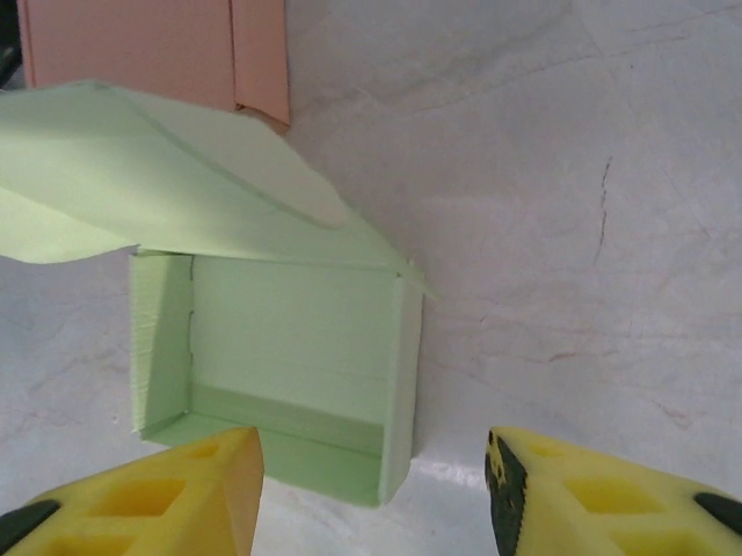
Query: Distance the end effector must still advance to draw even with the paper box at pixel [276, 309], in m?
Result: 0.16 m along the approach axis.
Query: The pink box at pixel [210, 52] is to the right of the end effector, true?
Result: No
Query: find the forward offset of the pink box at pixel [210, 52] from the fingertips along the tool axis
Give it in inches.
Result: Roughly 7 in ahead of the tips.
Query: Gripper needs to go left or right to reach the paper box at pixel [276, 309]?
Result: I'd say left.
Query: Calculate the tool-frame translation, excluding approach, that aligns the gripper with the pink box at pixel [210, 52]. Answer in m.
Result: The in-plane displacement from the gripper axis to the pink box at pixel [210, 52] amounts to 0.08 m to the left and 0.07 m up.
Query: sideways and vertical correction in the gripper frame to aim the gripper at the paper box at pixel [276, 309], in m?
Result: Shift 0.05 m to the left and 0.06 m down.
